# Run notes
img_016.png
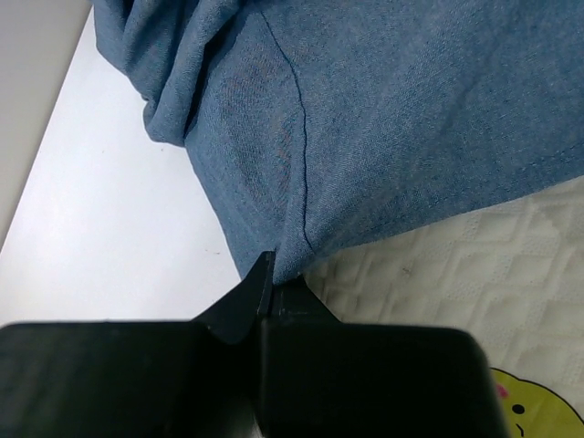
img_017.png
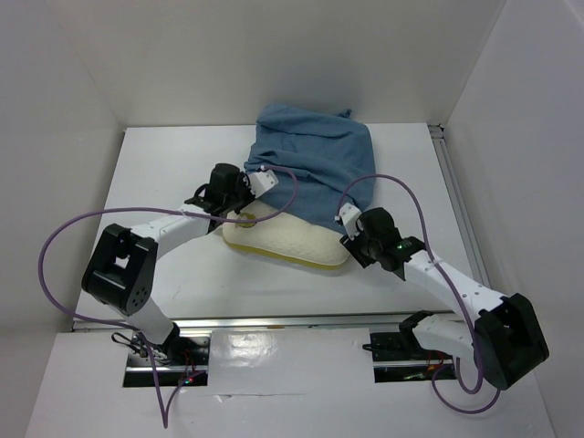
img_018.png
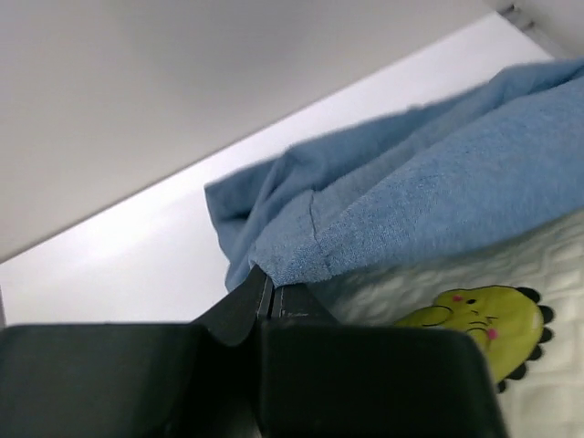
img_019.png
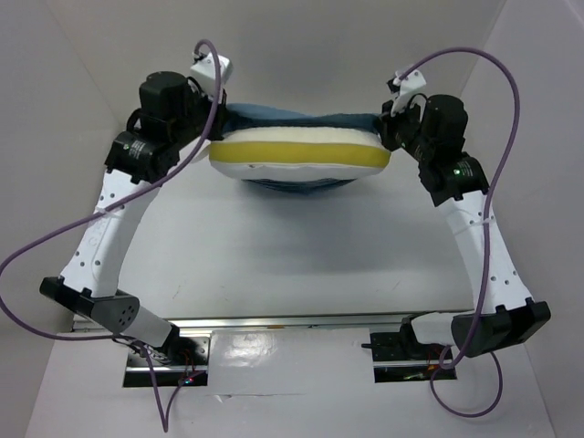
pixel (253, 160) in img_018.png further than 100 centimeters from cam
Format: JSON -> {"value": false}
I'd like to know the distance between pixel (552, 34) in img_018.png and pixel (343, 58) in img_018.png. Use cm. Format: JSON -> {"value_cm": 44}
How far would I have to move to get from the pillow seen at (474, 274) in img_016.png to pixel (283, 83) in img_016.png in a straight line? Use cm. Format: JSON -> {"value_cm": 10}
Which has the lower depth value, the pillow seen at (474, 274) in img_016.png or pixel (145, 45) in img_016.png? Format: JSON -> {"value": "pillow seen at (474, 274) in img_016.png"}
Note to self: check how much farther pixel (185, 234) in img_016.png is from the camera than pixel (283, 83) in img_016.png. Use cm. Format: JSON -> {"value_cm": 16}
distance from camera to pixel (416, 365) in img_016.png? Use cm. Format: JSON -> {"value_cm": 3}
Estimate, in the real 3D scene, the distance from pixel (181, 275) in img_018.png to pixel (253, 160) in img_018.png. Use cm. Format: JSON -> {"value_cm": 24}
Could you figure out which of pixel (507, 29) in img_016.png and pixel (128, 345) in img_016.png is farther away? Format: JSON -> {"value": "pixel (507, 29) in img_016.png"}
